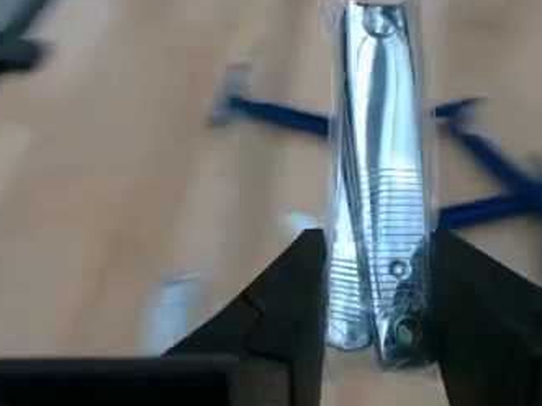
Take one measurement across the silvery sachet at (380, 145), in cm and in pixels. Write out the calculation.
Actual span ≈ 7.0 cm
Edge pixels: (378, 357), (383, 2)
Span in the image = √((383 − 378)² + (357 − 2)²) = 355 px
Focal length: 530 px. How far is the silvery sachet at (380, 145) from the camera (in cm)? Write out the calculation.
Distance = focal length × actual span ÷ span in the image = 530 × 7.0 ÷ 355 = 10.5 cm
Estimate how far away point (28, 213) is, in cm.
25.0
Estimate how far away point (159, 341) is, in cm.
20.9
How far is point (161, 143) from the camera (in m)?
0.282
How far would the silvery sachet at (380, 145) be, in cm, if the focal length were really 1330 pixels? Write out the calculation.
Distance = focal length × actual span ÷ span in the image = 1330 × 7.0 ÷ 355 = 26.2 cm
